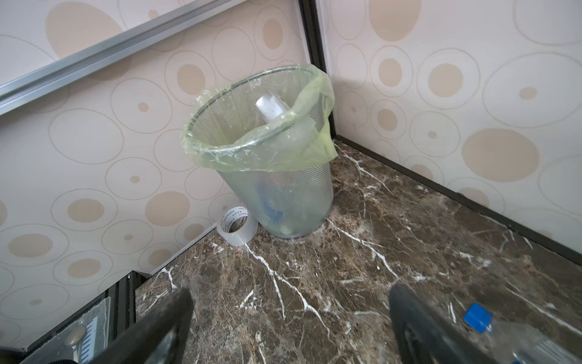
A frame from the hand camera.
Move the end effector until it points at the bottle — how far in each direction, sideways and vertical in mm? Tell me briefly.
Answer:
Just 279 mm right and 190 mm down.
